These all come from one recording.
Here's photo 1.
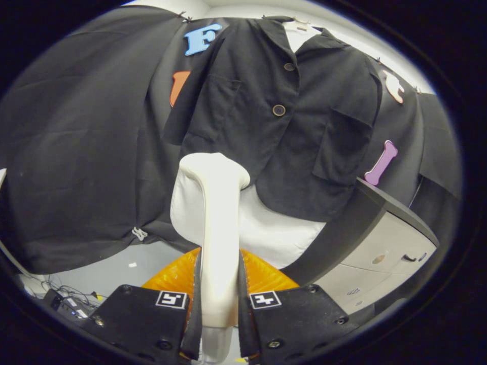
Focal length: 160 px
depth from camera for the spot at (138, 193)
approx. 1000 mm
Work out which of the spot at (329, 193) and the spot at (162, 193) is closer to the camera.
the spot at (329, 193)
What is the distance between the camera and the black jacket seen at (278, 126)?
approx. 265 mm
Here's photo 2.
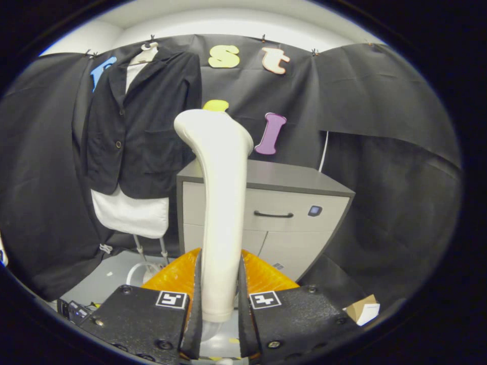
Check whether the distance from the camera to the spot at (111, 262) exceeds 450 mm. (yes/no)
yes
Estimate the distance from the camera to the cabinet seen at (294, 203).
approx. 437 mm
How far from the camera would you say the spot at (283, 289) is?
approx. 76 mm
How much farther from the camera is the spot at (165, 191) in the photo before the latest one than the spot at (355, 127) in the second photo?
412 mm
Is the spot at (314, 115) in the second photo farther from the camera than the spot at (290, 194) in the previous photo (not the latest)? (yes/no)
yes
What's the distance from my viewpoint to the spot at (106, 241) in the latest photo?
approx. 1064 mm
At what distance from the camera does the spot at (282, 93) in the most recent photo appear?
approx. 829 mm
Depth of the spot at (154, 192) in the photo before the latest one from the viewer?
approx. 1010 mm
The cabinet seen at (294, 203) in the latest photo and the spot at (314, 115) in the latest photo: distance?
approx. 755 mm
